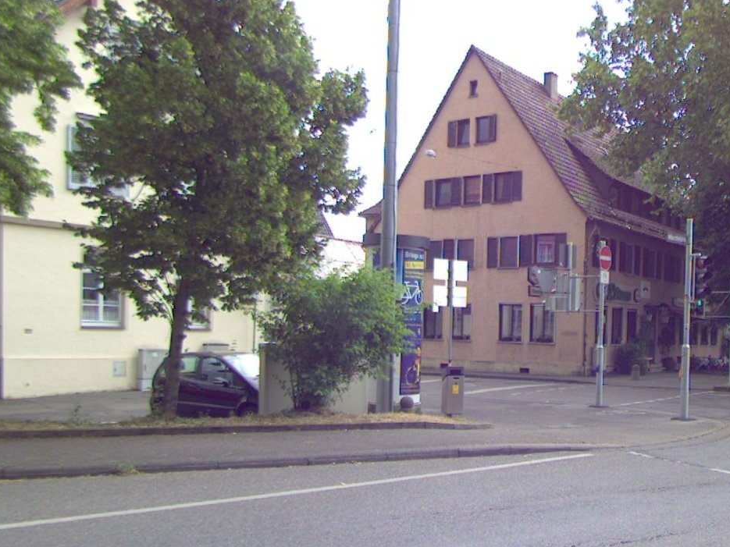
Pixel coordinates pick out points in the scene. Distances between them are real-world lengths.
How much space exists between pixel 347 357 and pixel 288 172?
2889mm

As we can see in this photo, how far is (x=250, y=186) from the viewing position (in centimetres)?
1029

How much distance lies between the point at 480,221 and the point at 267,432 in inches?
1017

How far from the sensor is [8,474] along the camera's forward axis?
8.19m

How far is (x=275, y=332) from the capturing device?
13039 mm

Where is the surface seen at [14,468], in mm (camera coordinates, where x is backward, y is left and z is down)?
(-8266, 3435, 1894)

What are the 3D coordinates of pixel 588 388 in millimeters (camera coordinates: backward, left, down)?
(-22747, -6828, 3380)

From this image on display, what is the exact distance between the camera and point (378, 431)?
10702 millimetres

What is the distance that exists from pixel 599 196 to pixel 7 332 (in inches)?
945

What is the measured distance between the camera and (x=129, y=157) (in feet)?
39.0

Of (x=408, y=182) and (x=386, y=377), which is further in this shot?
(x=408, y=182)

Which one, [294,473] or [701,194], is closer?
[294,473]

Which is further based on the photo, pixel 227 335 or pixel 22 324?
pixel 227 335

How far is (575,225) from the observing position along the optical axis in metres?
31.7

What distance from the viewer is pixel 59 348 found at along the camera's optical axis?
23192 mm

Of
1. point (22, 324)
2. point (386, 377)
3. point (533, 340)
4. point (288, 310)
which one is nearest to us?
point (288, 310)

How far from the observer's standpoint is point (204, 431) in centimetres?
1045

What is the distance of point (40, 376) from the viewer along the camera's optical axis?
22787 mm

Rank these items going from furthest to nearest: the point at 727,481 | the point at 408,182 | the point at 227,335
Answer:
the point at 408,182 → the point at 227,335 → the point at 727,481

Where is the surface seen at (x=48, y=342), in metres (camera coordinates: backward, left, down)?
(-23.02, 8.57, 1.92)

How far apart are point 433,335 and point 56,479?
29226mm

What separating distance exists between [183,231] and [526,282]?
2173cm

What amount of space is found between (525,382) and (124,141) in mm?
17088
